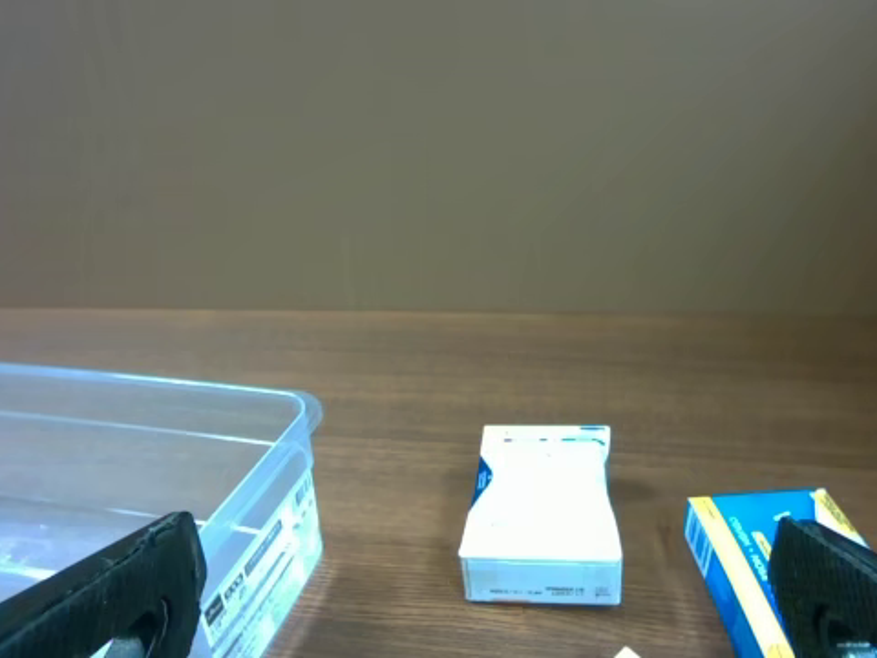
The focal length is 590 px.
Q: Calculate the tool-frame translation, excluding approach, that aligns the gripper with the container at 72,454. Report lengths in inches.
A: left by 10.5 inches and down by 5.9 inches
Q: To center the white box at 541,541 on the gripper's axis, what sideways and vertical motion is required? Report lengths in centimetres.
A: right by 1.8 centimetres and down by 14.7 centimetres
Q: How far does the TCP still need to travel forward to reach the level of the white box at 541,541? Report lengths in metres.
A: 0.150 metres
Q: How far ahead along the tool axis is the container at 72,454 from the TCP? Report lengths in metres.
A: 0.223 metres
